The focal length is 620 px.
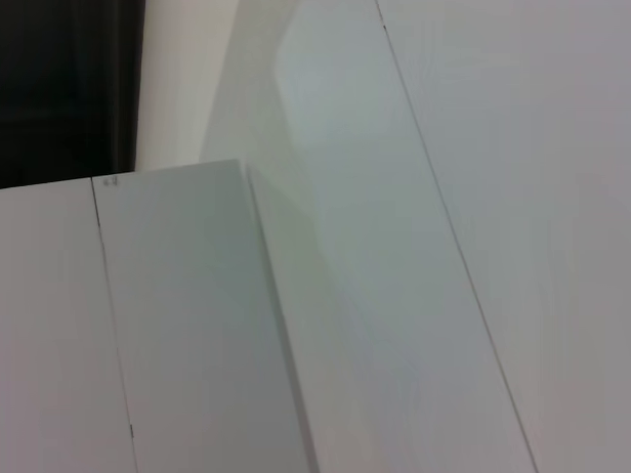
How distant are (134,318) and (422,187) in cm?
88.7

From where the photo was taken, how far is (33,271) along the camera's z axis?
1419 mm

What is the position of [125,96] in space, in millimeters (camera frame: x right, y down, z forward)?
(-970, -715, 3201)

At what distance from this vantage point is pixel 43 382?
133.7 cm

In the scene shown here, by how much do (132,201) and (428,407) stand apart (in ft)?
3.215

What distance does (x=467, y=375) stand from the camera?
0.702 m

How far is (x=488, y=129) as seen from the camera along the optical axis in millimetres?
620

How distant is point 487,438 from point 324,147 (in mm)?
515

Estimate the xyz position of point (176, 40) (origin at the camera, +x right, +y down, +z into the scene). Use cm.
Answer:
(-45.4, -64.3, 204.9)

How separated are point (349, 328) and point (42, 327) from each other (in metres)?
0.757

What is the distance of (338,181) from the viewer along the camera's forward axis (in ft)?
3.171

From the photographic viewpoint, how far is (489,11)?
23.56 inches

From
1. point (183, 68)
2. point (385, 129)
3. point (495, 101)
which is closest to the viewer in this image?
point (495, 101)

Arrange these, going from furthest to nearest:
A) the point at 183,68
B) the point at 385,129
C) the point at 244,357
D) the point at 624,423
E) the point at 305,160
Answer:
the point at 183,68 > the point at 244,357 > the point at 305,160 > the point at 385,129 > the point at 624,423

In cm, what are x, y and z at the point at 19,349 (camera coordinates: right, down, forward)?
(-63.4, 24.3, 135.4)

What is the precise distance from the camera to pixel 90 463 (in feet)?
4.233

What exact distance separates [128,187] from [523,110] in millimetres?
1154

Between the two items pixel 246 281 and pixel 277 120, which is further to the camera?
pixel 246 281

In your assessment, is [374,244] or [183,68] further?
[183,68]

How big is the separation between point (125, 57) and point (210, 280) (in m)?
1.916

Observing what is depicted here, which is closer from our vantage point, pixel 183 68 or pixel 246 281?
pixel 246 281

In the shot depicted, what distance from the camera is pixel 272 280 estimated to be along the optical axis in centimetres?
142.6

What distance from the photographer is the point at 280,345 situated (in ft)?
4.613
